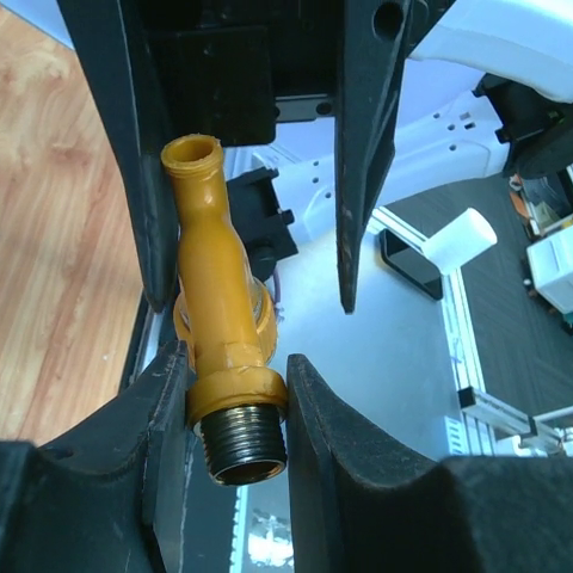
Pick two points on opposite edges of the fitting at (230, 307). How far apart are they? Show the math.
Physical span ≈ 3.1 cm
Edge pixels: (174, 315), (271, 302)
Span in pixels = sqrt((271 - 174)^2 + (315 - 302)^2) = 98 px
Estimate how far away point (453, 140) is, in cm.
41.8
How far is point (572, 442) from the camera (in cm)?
84.8
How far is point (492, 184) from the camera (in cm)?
407.8
